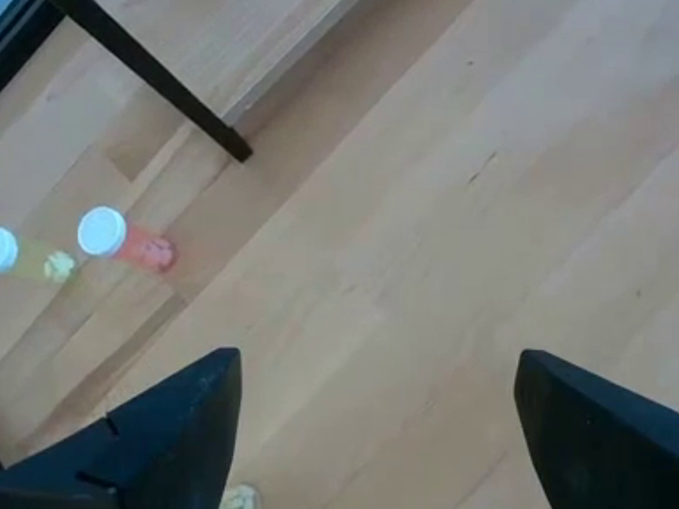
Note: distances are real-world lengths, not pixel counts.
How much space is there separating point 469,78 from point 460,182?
0.06 meters

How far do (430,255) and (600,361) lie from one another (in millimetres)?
101

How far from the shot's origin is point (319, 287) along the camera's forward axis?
1.086 ft

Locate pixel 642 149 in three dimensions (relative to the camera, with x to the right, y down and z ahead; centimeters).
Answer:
(15.6, -5.4, 30.0)

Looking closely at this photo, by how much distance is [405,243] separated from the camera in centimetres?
32.3

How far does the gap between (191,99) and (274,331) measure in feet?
0.44

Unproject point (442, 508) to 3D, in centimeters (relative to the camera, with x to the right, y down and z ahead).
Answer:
(5.3, 13.0, 28.6)

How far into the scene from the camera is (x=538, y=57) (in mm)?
326

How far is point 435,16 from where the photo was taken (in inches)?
13.67

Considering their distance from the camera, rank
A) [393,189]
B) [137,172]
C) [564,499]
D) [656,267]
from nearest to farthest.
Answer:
[564,499] < [656,267] < [393,189] < [137,172]

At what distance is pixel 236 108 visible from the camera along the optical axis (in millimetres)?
322

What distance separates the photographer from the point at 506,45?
1.091ft

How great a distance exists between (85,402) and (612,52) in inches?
14.65

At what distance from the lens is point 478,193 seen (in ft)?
1.04

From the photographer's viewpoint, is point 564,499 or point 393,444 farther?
point 393,444

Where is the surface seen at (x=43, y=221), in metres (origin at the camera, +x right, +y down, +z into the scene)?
(-0.207, -0.023, 0.394)

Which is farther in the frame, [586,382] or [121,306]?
[121,306]

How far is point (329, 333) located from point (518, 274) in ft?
0.35

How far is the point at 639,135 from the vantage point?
0.30 m

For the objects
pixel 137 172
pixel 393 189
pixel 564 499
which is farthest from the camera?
pixel 137 172

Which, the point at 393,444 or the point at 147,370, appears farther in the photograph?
the point at 147,370

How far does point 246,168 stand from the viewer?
1.183 feet

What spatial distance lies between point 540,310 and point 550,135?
0.10 m
